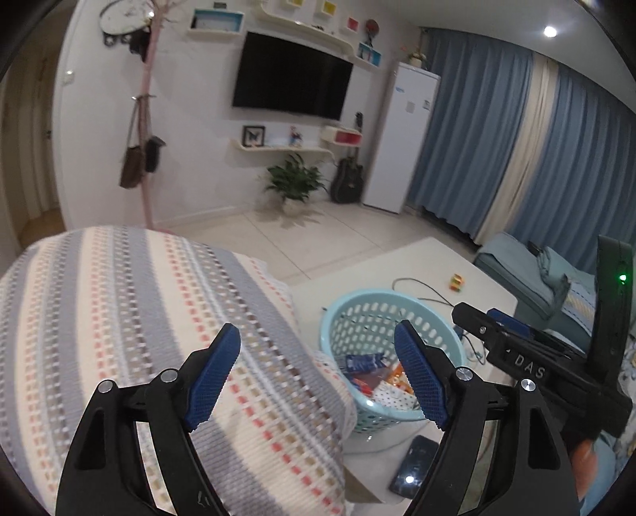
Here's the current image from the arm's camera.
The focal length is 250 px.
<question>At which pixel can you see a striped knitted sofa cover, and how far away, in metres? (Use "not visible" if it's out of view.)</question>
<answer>(x=139, y=318), 0.2 m</answer>
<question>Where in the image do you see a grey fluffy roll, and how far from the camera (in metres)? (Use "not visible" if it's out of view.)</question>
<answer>not visible</answer>
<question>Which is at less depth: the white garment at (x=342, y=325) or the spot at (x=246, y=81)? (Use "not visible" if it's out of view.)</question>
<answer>not visible</answer>
